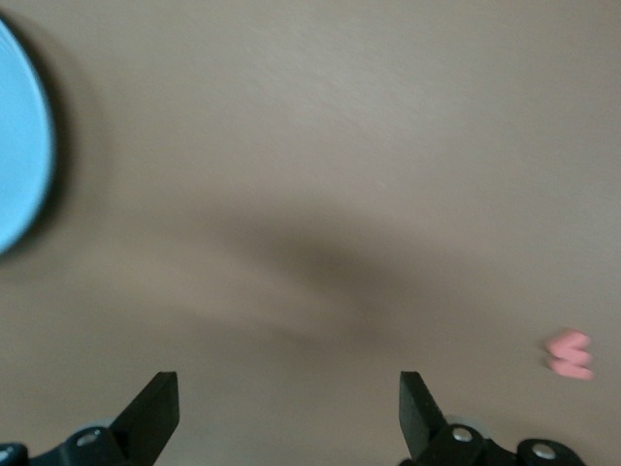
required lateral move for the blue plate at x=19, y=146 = left
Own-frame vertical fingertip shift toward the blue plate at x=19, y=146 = up
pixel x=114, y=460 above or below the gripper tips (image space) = below
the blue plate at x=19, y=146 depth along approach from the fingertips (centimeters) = 10.3
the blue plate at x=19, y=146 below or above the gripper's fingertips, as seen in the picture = above
